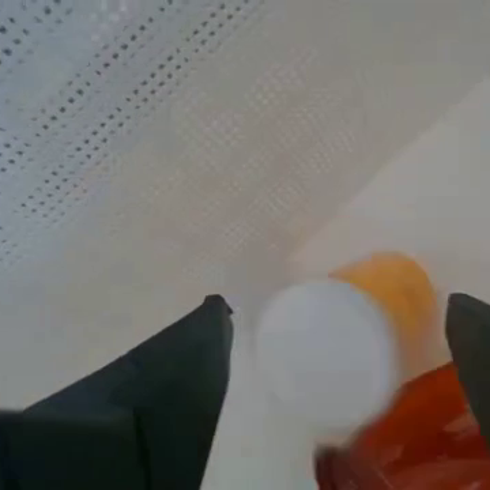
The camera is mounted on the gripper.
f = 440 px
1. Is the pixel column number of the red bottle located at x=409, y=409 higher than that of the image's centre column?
yes
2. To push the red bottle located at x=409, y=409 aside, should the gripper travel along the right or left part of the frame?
right
